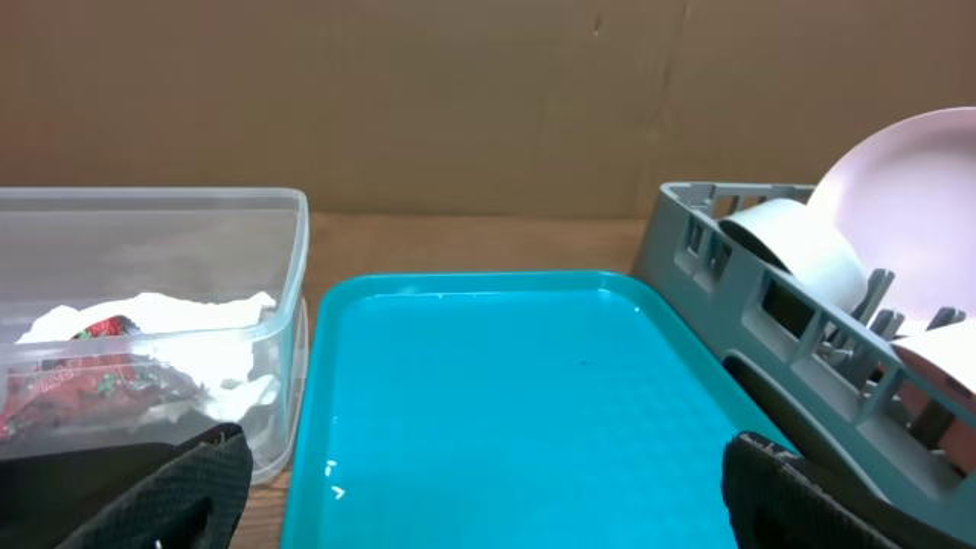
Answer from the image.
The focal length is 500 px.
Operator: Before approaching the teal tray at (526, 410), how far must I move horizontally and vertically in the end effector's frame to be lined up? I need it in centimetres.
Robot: Right by 2.4 cm and down by 15.6 cm
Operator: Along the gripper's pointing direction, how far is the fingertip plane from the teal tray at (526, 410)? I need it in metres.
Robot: 0.189 m
